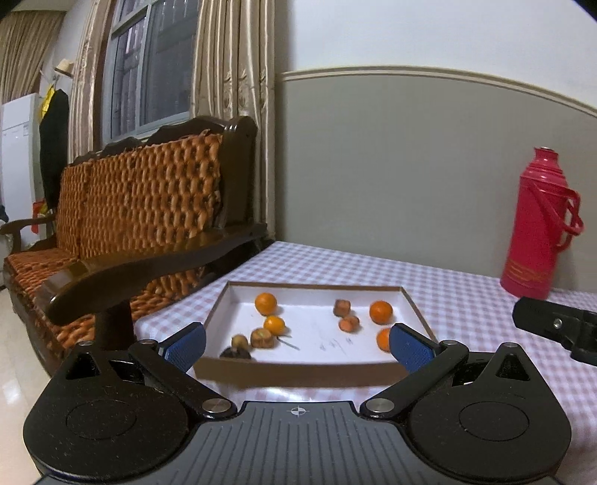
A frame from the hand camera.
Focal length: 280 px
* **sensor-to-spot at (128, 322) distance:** 18 in.
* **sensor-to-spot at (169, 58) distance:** 42 in.
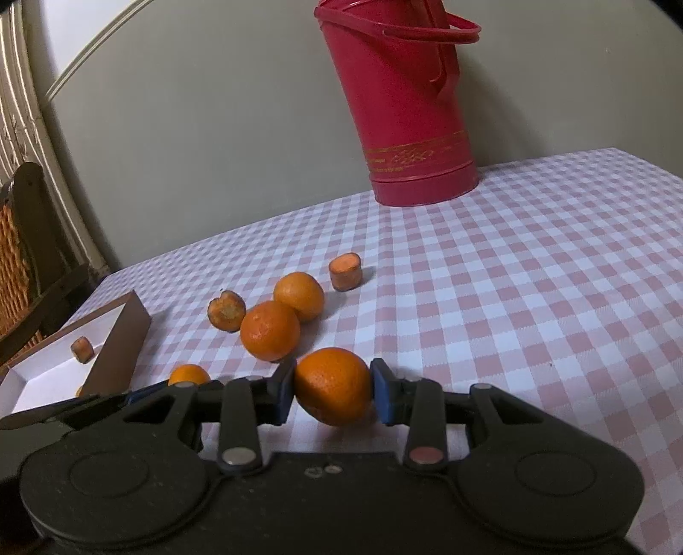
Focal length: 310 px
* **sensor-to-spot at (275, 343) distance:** 8 in.
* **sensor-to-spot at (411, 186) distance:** 14 in.
